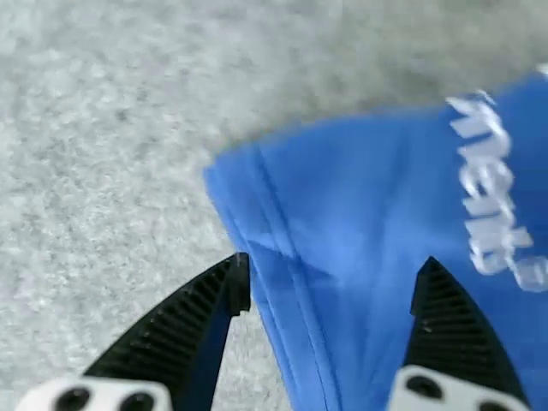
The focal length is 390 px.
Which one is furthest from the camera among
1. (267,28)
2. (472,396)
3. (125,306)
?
(125,306)

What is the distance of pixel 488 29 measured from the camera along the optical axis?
0.134 metres

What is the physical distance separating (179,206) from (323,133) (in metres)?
0.063

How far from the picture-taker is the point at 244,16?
0.446 ft

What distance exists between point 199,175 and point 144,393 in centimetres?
9.1

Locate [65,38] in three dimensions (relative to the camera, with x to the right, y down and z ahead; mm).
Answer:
(-72, -60, 142)

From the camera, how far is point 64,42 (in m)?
0.142

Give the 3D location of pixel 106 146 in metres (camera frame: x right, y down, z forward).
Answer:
(-0.060, -0.021, 0.149)

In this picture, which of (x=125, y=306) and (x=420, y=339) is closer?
(x=420, y=339)

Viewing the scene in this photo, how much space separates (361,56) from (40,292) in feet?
0.535

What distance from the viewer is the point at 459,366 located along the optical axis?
8.1 cm

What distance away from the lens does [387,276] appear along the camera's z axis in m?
0.145

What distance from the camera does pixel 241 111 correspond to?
14.5 cm

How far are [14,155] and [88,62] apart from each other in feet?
0.158

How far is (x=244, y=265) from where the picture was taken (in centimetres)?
12.7

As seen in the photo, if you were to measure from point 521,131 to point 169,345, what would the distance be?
0.445ft

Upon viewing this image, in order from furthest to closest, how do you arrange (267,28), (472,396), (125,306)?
(125,306) > (267,28) > (472,396)

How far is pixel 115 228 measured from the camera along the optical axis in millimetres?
158

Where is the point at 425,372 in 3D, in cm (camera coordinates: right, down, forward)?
(3.2, 3.3, 7.6)

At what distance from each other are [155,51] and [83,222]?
0.242 ft

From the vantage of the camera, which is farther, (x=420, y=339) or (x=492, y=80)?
(x=492, y=80)

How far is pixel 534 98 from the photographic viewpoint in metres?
0.135

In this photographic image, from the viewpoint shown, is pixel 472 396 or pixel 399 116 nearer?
pixel 472 396
